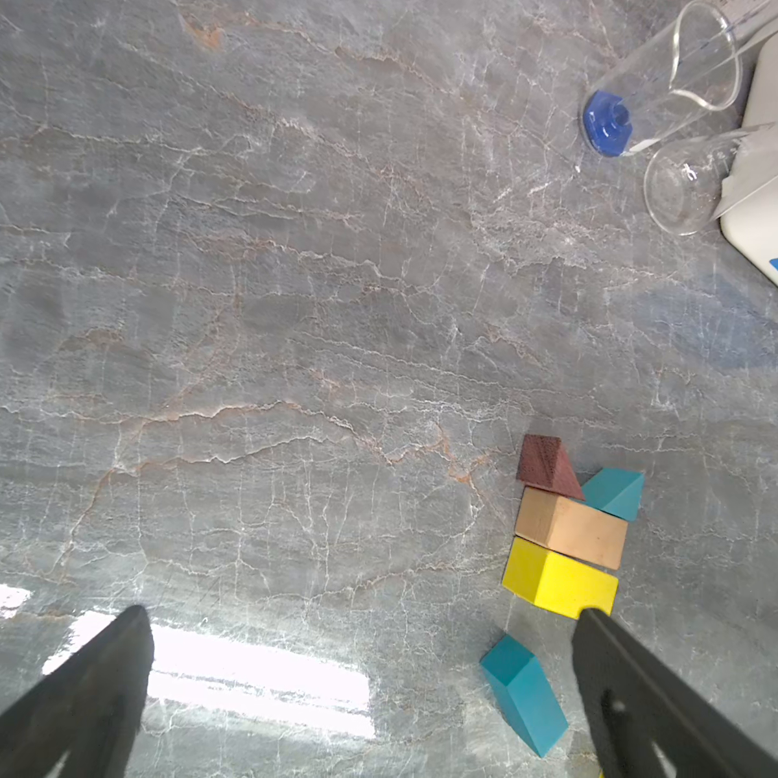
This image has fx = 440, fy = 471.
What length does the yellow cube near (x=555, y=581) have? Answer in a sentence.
The object referred to as the yellow cube near (x=555, y=581) is roughly 65 mm long.
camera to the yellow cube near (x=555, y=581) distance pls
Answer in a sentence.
The photo places the yellow cube near (x=555, y=581) at a depth of 246 mm.
